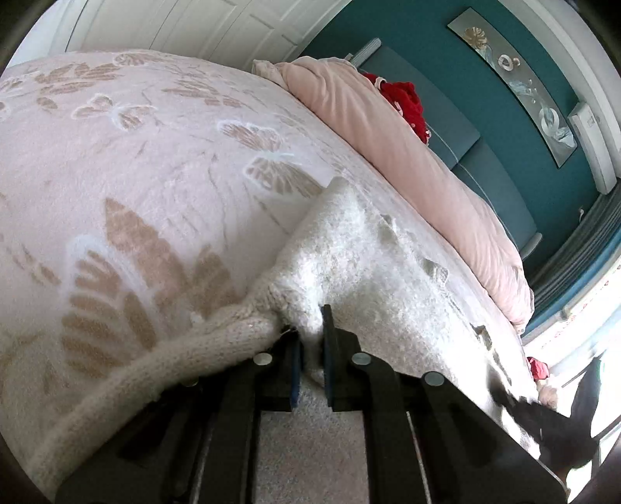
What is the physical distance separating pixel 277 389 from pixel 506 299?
4.303 ft

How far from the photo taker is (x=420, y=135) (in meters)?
0.963

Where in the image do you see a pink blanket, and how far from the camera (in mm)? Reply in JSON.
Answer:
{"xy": [136, 154], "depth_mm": 87}

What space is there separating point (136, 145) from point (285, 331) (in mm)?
117

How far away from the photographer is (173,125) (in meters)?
0.119

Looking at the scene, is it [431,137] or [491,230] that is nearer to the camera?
[491,230]

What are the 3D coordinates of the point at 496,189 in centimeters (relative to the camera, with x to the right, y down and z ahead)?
(137.5, -46.3, 128.9)

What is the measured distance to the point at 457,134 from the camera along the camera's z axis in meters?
1.240

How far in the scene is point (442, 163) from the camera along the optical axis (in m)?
0.684

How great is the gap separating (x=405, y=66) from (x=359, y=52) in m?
0.326

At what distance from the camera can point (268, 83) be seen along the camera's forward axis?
48.6 cm

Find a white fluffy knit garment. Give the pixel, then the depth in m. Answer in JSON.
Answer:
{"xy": [360, 252], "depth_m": 0.168}

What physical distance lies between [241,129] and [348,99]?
567 mm

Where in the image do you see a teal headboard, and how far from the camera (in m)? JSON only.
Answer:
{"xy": [465, 154], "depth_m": 1.285}

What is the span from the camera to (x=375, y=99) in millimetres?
619

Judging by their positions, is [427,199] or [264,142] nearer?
[264,142]

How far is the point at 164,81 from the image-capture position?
15.2cm

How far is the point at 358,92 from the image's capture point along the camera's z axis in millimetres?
609

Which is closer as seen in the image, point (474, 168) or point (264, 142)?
point (264, 142)

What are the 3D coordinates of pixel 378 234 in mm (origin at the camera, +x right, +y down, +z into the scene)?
(64, -17, 208)

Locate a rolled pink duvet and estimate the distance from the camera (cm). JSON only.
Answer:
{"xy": [408, 154], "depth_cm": 61.4}
